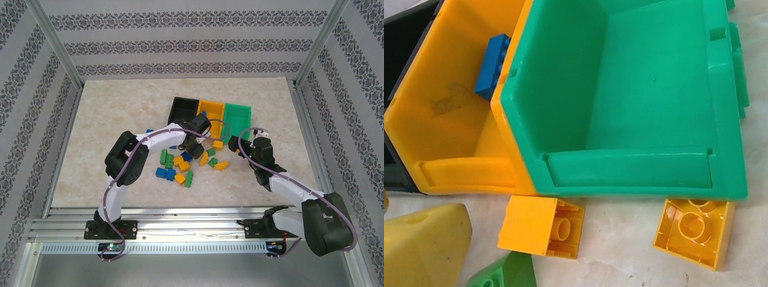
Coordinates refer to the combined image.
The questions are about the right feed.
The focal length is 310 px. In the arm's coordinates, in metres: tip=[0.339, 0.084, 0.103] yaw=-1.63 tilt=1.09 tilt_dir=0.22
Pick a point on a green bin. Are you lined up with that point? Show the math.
Green bin: at (627, 182)
Going straight down, the gripper lands at: (691, 248)
Error right in the picture ≈ -0.025 m
Error up in the picture ≈ 0.032 m
Picture right, in the arm's axes = (cos(yaw), sin(yaw)) = (cos(-1.63), sin(-1.63)) = (-0.059, -0.998)
Picture up, in the arm's axes = (-sin(yaw), cos(yaw)) = (0.998, -0.059)
Move = error right * picture right + error up * picture up = -0.025 * (-0.059, -0.998) + 0.032 * (0.998, -0.059) = (0.033, 0.023) m
Goal = tip + move = (0.339, 0.084) + (0.033, 0.023) = (0.372, 0.107) m
Distance to move = sqrt(0.033^2 + 0.023^2) = 0.040 m
Lined up (within 0.02 m)? 0.040 >= 0.02, so no
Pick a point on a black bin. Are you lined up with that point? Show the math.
Black bin: at (392, 53)
Going straight down, the gripper lands at: (691, 248)
Error right in the picture ≈ -0.294 m
Error up in the picture ≈ 0.209 m
Picture right, in the arm's axes = (cos(yaw), sin(yaw)) = (cos(-1.63), sin(-1.63)) = (-0.059, -0.998)
Picture up, in the arm's axes = (-sin(yaw), cos(yaw)) = (0.998, -0.059)
Move = error right * picture right + error up * picture up = -0.294 * (-0.059, -0.998) + 0.209 * (0.998, -0.059) = (0.226, 0.281) m
Goal = tip + move = (0.339, 0.084) + (0.226, 0.281) = (0.565, 0.365) m
Distance to move = sqrt(0.226^2 + 0.281^2) = 0.361 m
Lined up (within 0.02 m)? 0.361 >= 0.02, so no
